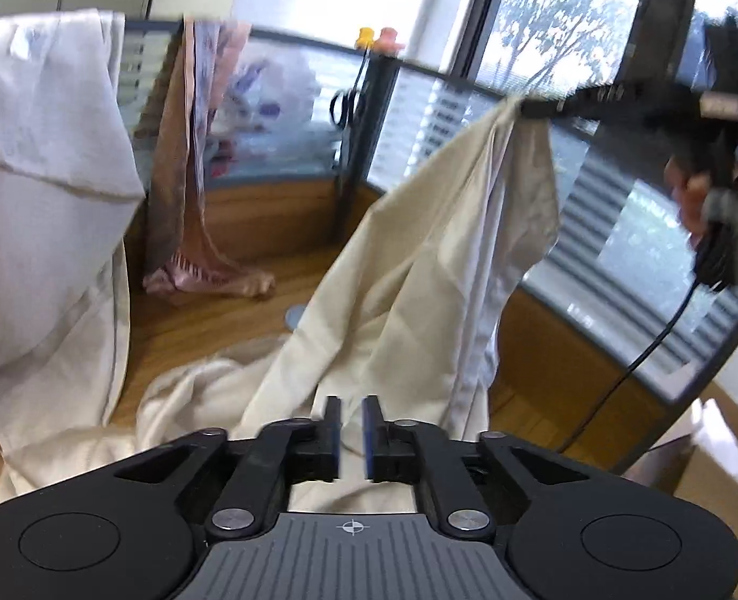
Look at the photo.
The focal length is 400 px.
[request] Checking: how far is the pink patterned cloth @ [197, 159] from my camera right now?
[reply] The depth of the pink patterned cloth @ [197, 159] is 40.1 centimetres.
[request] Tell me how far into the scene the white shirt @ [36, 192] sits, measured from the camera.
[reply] The distance between the lens and the white shirt @ [36, 192] is 25.1 centimetres.
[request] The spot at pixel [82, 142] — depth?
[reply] The spot at pixel [82, 142] lies at roughly 25.8 centimetres from the camera.
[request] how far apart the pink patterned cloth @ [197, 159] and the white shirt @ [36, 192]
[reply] The pink patterned cloth @ [197, 159] and the white shirt @ [36, 192] are 19.2 centimetres apart.
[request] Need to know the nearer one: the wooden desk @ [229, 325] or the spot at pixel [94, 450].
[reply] Between the spot at pixel [94, 450] and the wooden desk @ [229, 325], the nearer to the camera turns out to be the spot at pixel [94, 450].
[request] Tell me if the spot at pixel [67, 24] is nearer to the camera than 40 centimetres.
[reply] yes
